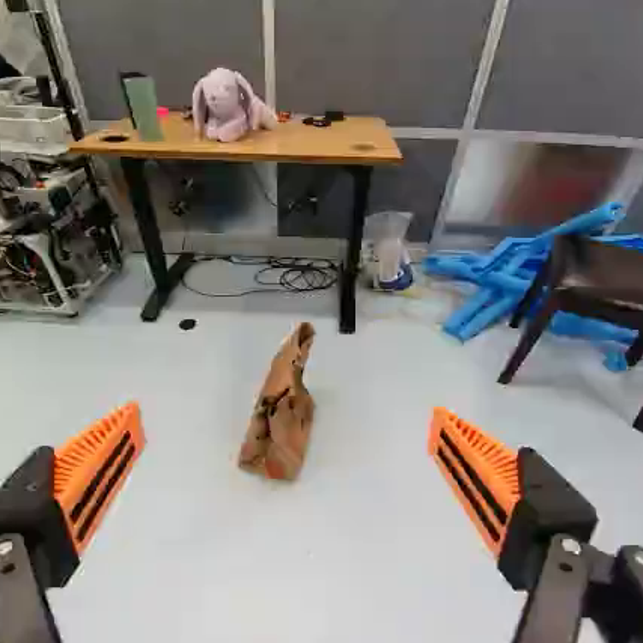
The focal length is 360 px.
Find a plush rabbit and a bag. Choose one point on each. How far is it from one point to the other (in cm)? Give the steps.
Plush rabbit: pixel (228, 109), depth ~ 114.5 cm
Bag: pixel (280, 417), depth ~ 93.1 cm
Difference in the image plane ~ 95.3 cm
Depth difference = 114.5 - 93.1 = 21.4 cm
Distance = sqrt(difference in the image plane**2 + depth difference**2) = sqrt(95.3**2 + 21.4**2) = 97.7 cm
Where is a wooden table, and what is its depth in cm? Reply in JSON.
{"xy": [323, 148], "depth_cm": 115.3}
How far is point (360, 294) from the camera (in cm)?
178.1
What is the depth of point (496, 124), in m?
1.56
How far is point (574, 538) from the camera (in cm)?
11.1
